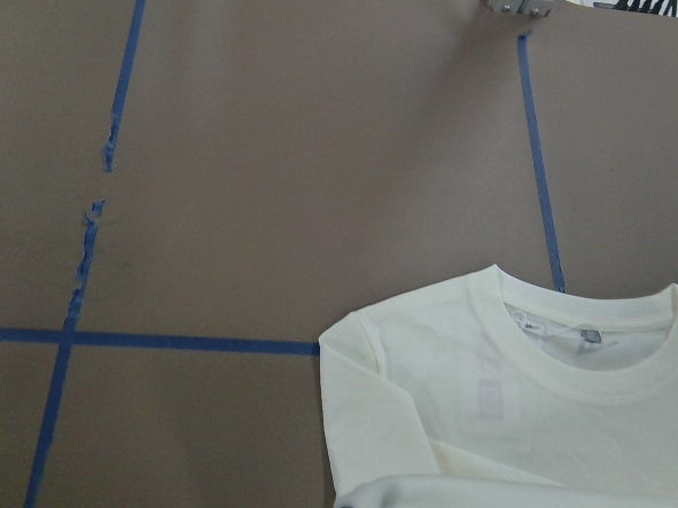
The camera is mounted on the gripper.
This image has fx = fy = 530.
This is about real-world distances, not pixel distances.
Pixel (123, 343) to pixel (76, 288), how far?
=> 0.060 m
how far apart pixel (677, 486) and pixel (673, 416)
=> 0.052 m
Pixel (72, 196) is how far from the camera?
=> 0.447 m
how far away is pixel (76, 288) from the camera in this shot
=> 0.417 m
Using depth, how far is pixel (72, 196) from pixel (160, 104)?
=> 0.116 m
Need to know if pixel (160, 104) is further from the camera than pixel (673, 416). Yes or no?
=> yes
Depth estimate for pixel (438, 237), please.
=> 0.469 m
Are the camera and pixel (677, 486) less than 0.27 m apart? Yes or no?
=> no
